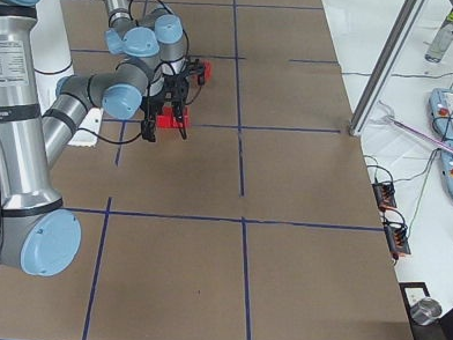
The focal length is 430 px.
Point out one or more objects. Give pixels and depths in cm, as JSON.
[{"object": "metal cup", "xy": [425, 310], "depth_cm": 108.9}]
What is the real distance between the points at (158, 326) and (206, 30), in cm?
132.6
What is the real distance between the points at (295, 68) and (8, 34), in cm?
131.6
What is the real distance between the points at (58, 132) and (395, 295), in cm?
92.4
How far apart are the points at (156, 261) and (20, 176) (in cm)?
54.8
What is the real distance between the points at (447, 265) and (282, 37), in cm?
110.0
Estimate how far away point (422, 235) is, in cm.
133.6
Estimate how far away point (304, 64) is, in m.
1.67
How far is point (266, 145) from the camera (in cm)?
141.5
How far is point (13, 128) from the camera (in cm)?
65.4
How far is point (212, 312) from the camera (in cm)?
107.4
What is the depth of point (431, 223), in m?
1.36
